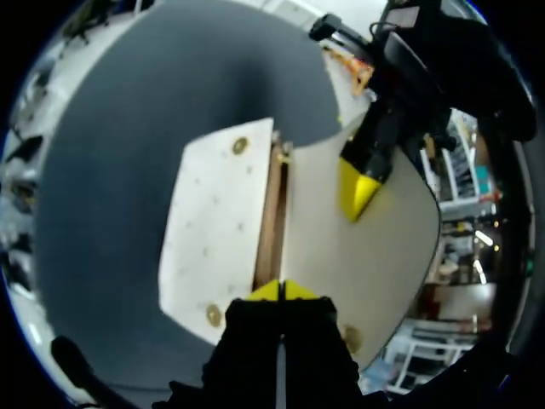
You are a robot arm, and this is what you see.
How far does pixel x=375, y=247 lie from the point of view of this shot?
Around 101 millimetres.

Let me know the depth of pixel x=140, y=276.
Around 178 millimetres.

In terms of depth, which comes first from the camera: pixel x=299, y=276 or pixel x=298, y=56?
Pixel x=299, y=276.

